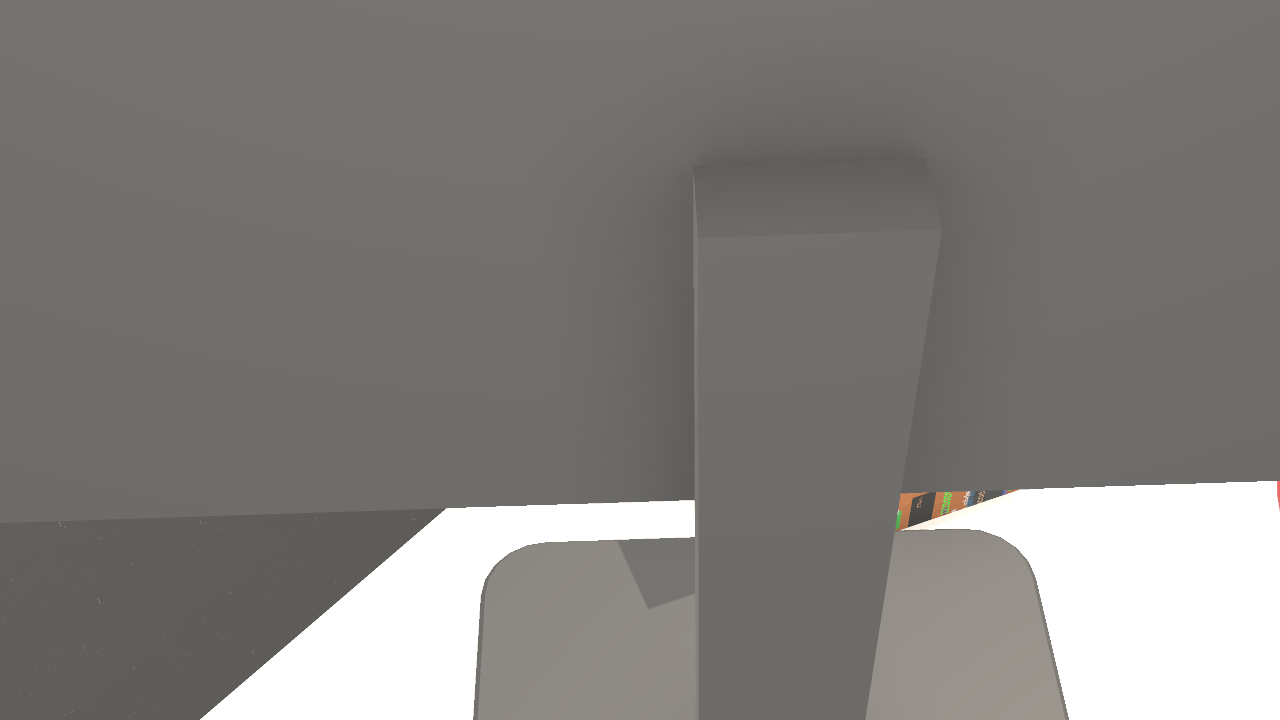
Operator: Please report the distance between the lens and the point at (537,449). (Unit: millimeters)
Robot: Approximately 440 mm
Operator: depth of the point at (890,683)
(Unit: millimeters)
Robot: Approximately 572 mm
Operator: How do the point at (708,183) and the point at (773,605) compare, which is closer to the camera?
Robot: The point at (708,183)
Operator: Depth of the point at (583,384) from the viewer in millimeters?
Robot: Approximately 420 mm
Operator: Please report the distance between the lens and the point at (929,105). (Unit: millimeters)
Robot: Approximately 352 mm
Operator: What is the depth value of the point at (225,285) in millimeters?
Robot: Approximately 390 mm
